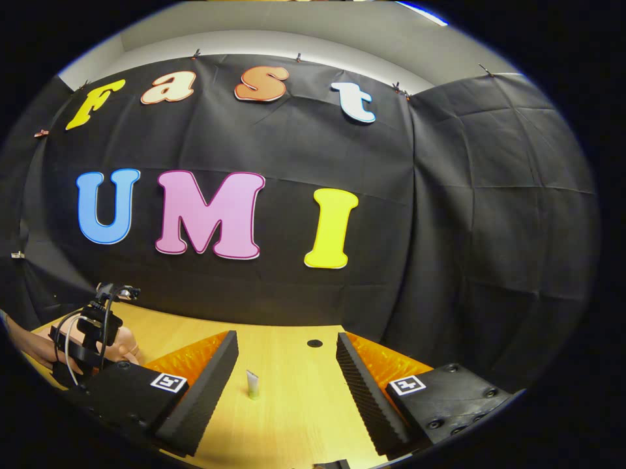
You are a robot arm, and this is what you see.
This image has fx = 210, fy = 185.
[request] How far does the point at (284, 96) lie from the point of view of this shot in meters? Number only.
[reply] 0.64
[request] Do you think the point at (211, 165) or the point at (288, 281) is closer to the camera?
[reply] point at (211, 165)
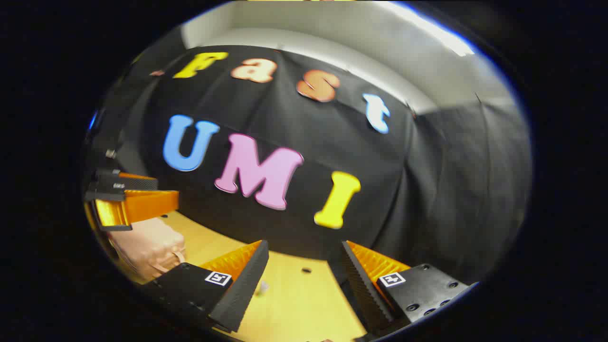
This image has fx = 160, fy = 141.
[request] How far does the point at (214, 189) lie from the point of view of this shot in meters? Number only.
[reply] 0.67
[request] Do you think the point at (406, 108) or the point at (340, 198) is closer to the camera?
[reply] point at (340, 198)
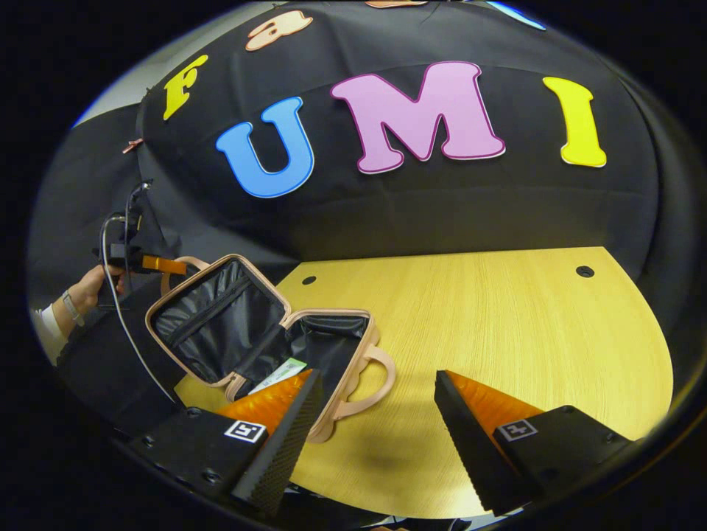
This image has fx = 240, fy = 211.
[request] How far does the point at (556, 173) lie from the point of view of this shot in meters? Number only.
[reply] 0.38
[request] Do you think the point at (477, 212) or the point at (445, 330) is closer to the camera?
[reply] point at (445, 330)
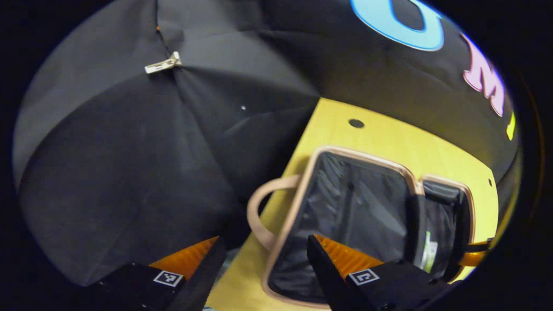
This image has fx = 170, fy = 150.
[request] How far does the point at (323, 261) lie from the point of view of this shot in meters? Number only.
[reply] 0.09
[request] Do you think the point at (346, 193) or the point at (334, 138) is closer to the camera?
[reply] point at (346, 193)
